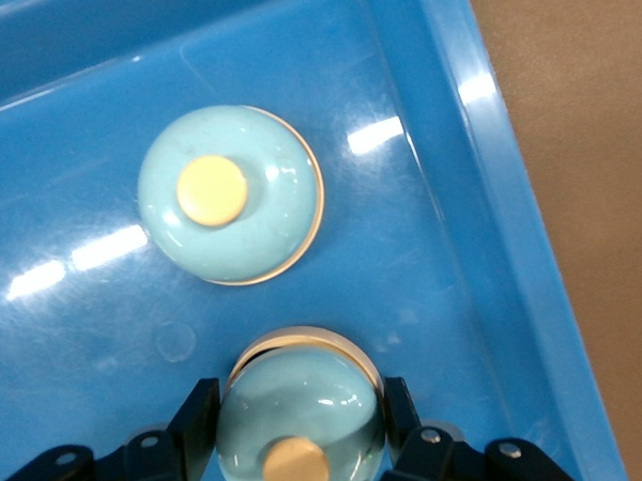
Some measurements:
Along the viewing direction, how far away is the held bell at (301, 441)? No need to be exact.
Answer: About 5 inches
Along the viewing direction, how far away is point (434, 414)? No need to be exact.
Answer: About 6 inches
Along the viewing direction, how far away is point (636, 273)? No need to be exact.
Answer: About 6 inches
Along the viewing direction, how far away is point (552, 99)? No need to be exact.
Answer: About 6 inches
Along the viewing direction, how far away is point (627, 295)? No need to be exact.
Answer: About 6 inches
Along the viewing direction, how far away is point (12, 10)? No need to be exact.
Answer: About 5 inches
